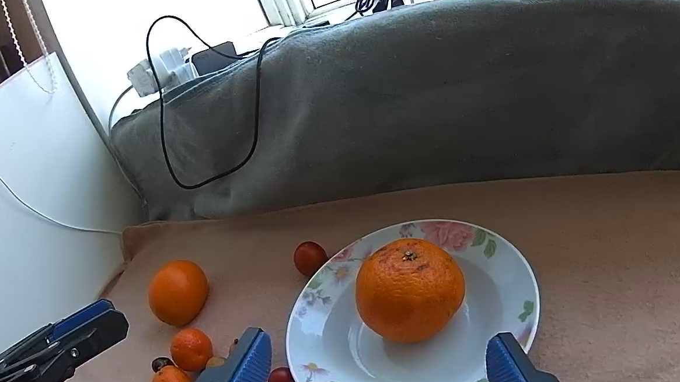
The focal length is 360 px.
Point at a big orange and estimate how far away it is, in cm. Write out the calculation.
Pixel: (410, 286)
Endpoints: (370, 327), (446, 252)
Size in pixels = √((446 - 370)² + (327 - 252)²) = 107 px
Physical size ≈ 7.2 cm
Depth = focal length · physical size / size in pixels = 360 · 7.2 / 107 = 24.2 cm
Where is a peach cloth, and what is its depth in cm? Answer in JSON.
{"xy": [670, 309], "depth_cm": 18.7}
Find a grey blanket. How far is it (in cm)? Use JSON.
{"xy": [547, 80], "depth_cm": 24.8}
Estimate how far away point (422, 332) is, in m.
0.231
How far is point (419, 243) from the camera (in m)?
0.242
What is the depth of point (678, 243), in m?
0.217
